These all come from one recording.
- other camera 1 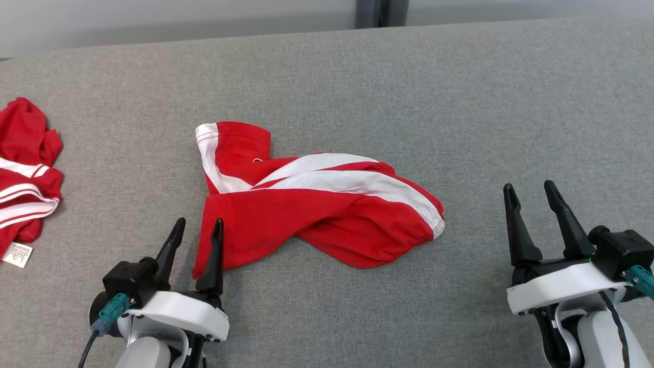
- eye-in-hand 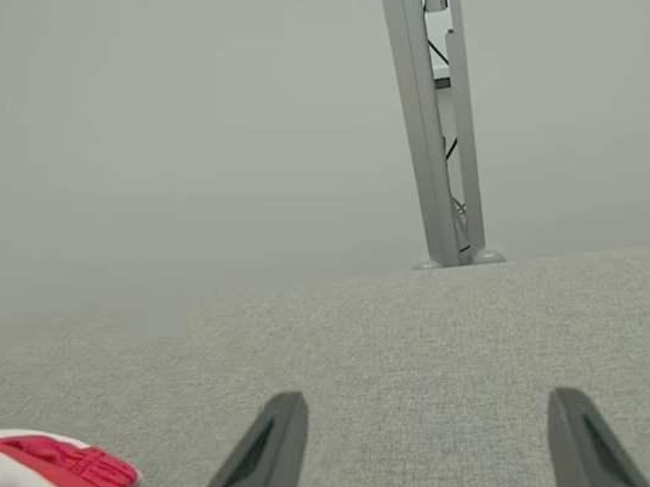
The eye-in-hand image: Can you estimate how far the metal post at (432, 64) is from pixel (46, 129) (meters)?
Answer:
0.428 m
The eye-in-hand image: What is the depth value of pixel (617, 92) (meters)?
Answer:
0.579 m
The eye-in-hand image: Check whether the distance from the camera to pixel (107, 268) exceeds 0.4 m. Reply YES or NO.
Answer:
YES
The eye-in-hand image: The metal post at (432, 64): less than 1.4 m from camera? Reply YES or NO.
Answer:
YES
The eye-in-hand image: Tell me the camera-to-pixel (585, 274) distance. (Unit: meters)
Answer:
0.343 m
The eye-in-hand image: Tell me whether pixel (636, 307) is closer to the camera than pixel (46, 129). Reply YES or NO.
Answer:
YES
